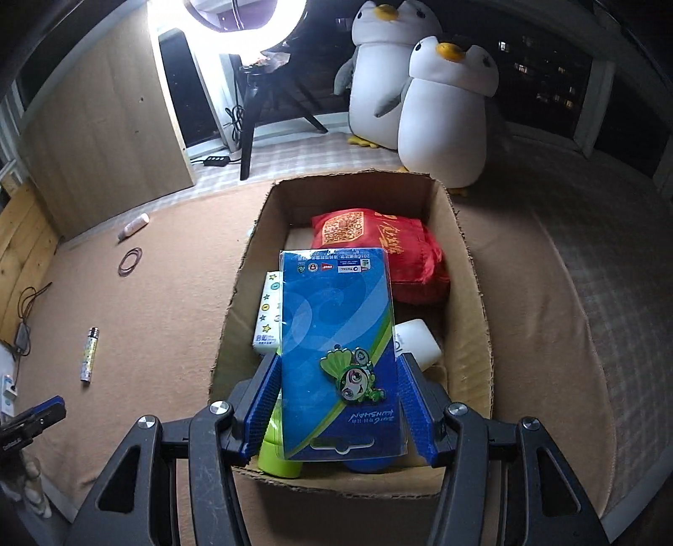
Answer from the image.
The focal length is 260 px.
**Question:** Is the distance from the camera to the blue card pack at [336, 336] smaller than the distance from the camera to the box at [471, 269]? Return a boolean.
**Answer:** True

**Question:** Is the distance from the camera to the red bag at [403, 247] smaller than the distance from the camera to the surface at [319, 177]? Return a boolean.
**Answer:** True

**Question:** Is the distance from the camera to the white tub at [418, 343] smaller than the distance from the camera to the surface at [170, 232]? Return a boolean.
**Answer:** True

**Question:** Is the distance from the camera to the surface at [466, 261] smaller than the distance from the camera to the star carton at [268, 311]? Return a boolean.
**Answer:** True

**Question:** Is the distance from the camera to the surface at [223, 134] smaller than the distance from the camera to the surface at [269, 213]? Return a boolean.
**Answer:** False

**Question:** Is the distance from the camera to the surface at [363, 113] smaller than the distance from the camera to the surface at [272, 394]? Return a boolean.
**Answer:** False

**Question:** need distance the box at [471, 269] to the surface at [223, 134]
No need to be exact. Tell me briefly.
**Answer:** Roughly 522 mm in a straight line.

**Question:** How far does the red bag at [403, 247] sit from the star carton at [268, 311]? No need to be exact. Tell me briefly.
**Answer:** They're about 121 mm apart.

